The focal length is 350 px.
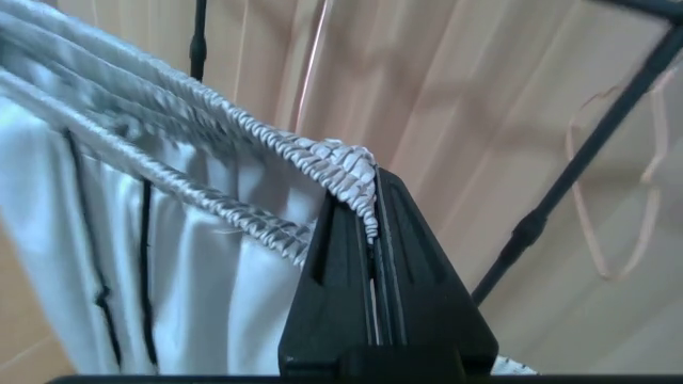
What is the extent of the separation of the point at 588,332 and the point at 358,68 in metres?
0.883

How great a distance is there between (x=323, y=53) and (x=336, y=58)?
31mm

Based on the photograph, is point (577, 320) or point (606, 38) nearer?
point (606, 38)

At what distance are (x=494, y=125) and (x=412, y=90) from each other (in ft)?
0.612

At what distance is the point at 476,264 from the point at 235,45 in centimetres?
81.9

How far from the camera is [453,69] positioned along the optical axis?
0.707 meters

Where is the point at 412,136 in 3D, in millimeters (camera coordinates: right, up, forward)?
(169, 131, 808)

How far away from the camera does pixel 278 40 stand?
0.826 metres

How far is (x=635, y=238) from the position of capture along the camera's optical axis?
0.735 meters

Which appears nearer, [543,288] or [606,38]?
[606,38]

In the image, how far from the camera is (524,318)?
3.051 ft

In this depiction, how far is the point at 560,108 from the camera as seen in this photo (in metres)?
0.659

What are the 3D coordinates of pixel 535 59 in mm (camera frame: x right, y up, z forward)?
(362, 247, 636)

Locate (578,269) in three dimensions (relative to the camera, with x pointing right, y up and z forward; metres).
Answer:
(0.565, -0.182, 0.811)

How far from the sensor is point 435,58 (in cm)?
71.2

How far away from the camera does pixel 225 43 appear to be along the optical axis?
867 millimetres

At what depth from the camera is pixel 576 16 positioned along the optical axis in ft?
1.917

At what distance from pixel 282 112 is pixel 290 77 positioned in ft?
0.330

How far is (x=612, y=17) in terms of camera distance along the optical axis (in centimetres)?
56.9

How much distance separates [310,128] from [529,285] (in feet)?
2.252

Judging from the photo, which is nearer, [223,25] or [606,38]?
[606,38]
